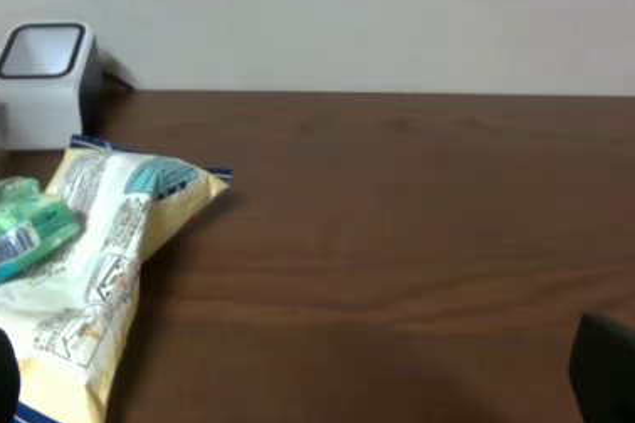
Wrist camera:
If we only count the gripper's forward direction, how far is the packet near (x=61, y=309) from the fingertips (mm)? Looks like 145 millimeters.
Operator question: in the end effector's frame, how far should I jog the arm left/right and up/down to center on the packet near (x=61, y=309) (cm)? Go 11.1 centimeters left and 10.2 centimeters down.
